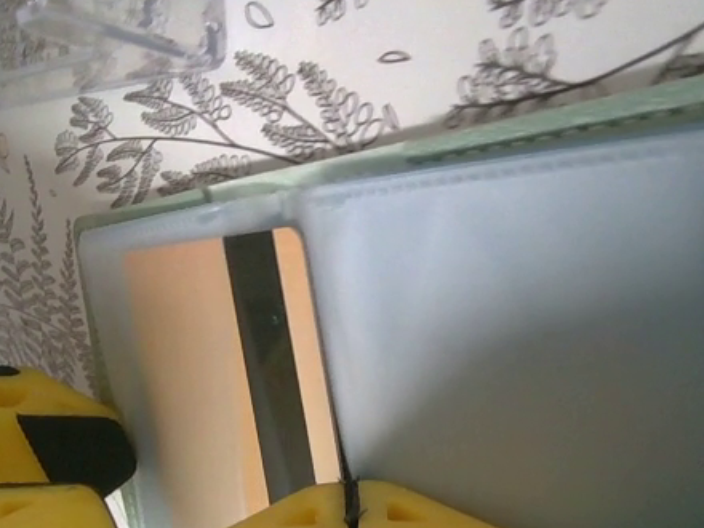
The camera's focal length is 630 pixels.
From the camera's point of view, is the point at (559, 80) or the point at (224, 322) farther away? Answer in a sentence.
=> Seen from the camera, of the point at (224, 322) and the point at (559, 80) the further one is the point at (224, 322).
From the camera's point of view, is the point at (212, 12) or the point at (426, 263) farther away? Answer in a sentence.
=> Seen from the camera, of the point at (426, 263) and the point at (212, 12) the further one is the point at (212, 12).
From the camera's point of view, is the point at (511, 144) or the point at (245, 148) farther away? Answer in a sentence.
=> Seen from the camera, of the point at (245, 148) and the point at (511, 144) the further one is the point at (245, 148).
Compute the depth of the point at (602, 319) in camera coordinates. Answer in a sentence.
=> The point at (602, 319) appears at a camera distance of 6.8 cm.
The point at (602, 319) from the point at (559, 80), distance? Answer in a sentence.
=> The direct distance between the point at (602, 319) and the point at (559, 80) works out to 2.7 cm.
